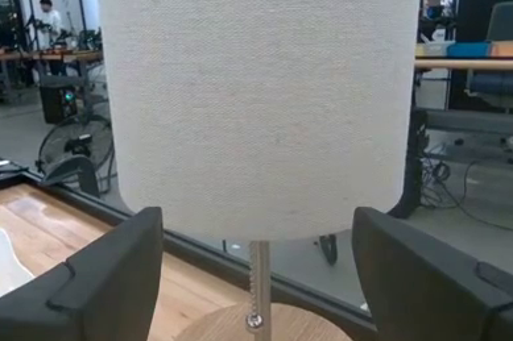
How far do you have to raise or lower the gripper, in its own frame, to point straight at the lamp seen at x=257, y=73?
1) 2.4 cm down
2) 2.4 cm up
2)
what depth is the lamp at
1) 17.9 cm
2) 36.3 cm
1)
